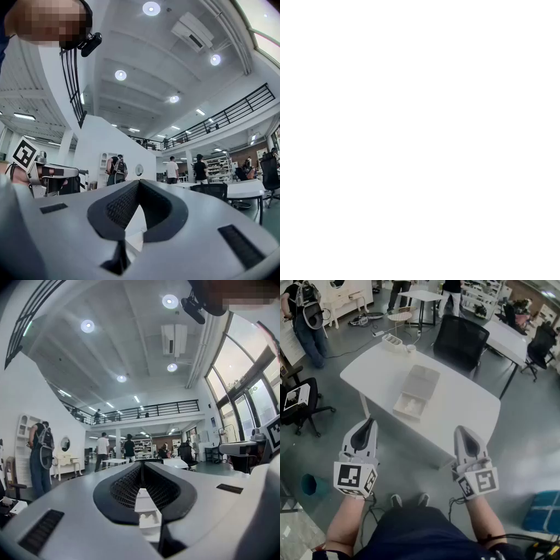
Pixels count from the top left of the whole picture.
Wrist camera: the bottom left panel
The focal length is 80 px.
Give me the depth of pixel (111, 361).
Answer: 4.04 m
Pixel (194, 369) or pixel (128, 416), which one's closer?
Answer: pixel (194, 369)
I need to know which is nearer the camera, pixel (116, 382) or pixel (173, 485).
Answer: pixel (173, 485)
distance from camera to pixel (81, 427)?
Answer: 3.39 m
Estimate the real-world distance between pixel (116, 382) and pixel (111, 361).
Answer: 1.59 m
